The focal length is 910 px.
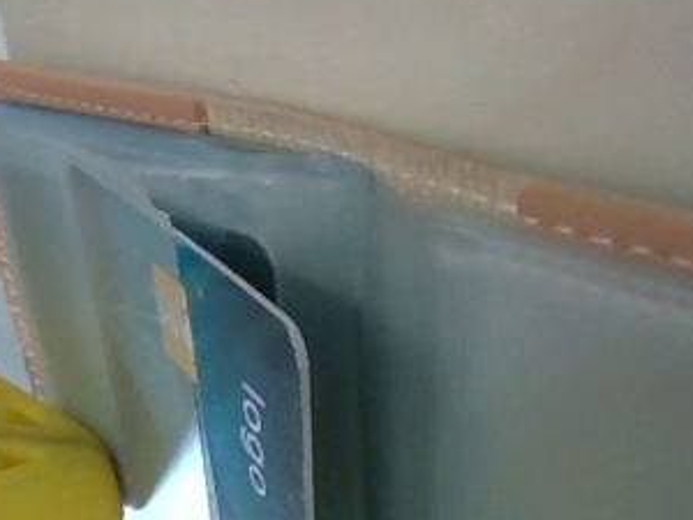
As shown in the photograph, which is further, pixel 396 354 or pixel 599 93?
pixel 396 354

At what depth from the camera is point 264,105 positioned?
0.316ft

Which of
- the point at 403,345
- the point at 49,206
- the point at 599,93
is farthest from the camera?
the point at 49,206

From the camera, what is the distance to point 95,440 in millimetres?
134

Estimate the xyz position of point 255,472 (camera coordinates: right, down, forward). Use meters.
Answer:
(-0.009, 0.022, 0.091)

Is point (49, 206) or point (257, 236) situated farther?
point (49, 206)

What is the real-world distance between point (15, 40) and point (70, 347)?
0.045 m

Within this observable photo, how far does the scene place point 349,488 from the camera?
9.8 cm

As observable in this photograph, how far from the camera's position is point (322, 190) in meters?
0.087

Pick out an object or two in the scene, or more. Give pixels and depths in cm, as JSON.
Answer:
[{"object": "bright blue plastic credit card", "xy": [248, 444], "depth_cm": 9.1}]

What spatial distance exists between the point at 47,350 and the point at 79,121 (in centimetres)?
3.9

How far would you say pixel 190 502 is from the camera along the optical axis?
0.121 metres

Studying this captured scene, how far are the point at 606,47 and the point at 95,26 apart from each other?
0.070 metres

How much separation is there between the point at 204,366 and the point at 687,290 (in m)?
0.050

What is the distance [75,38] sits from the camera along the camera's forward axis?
0.394ft

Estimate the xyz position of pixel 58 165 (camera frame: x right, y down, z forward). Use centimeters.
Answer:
(-3.6, -1.2, 11.4)

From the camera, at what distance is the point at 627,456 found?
0.076 m

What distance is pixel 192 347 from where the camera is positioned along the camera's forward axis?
0.099m
